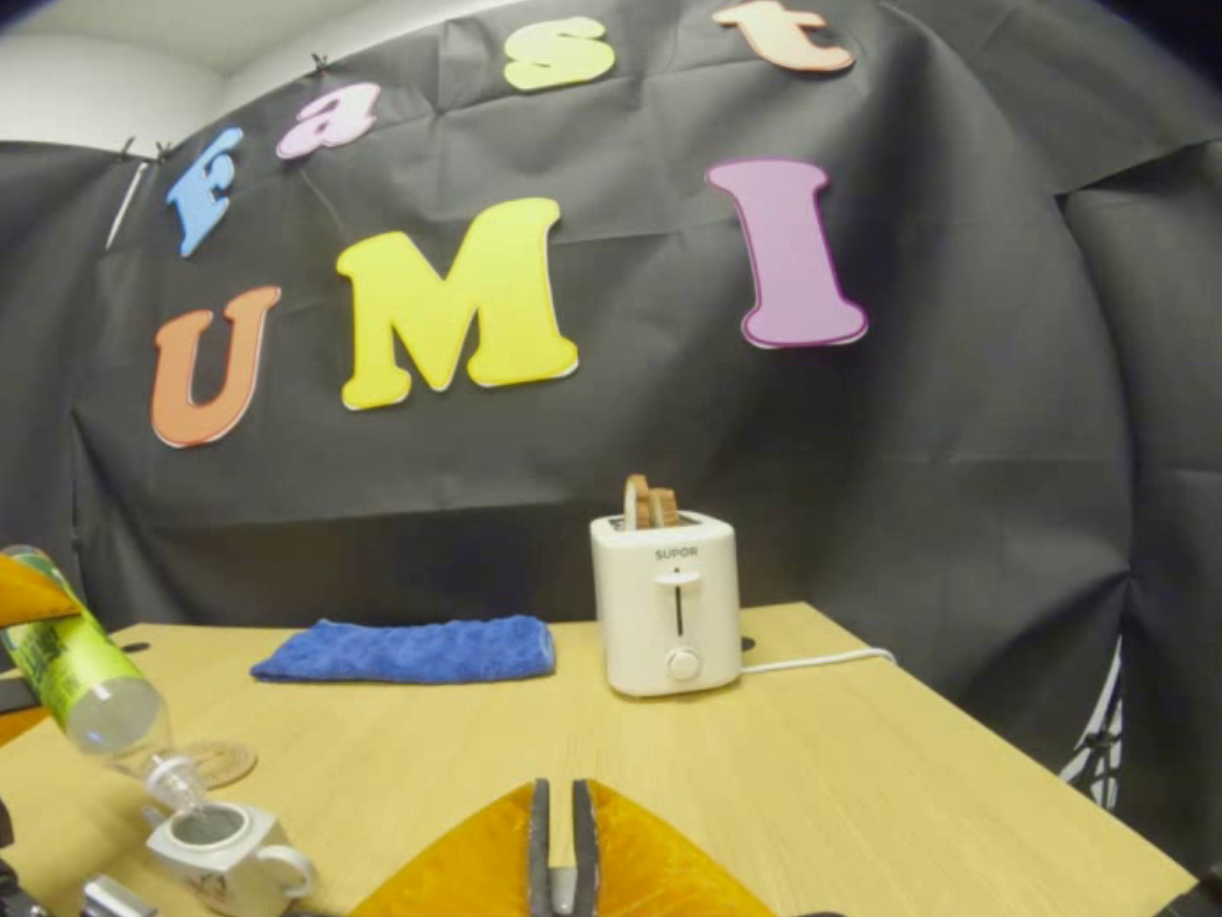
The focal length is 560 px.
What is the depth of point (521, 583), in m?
0.736
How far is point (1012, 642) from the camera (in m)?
0.549
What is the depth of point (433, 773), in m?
0.371
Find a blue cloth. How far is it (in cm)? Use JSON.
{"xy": [460, 651], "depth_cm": 61.2}
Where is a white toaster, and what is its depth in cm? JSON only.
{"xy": [663, 562], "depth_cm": 46.2}
